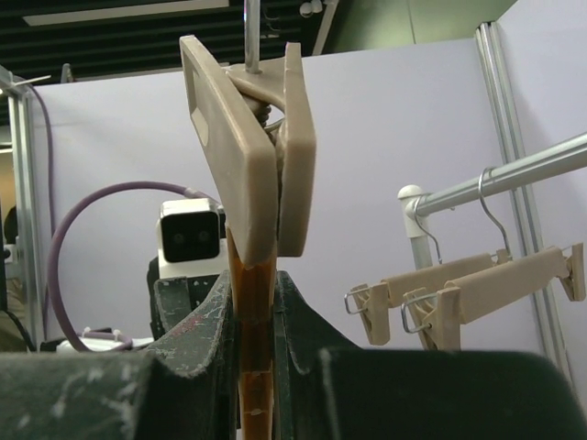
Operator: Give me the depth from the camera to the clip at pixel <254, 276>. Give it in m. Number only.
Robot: 0.100
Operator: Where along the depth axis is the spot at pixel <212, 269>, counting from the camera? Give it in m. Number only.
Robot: 0.292
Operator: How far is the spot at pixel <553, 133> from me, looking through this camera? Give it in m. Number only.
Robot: 0.770
